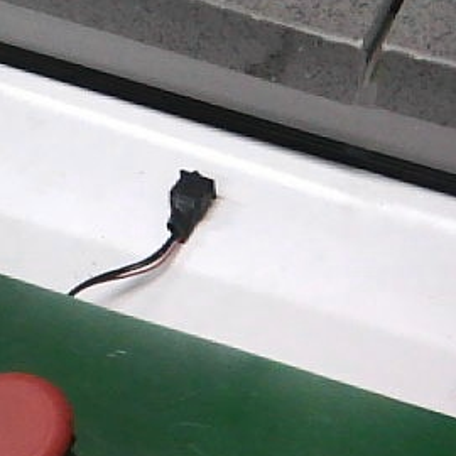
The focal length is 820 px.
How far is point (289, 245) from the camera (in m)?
0.45
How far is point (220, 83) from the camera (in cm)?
47.2
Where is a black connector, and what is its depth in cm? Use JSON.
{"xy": [193, 195], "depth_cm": 45.3}
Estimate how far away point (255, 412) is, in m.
0.32
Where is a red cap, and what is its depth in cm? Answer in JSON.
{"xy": [5, 434], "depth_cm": 23.6}
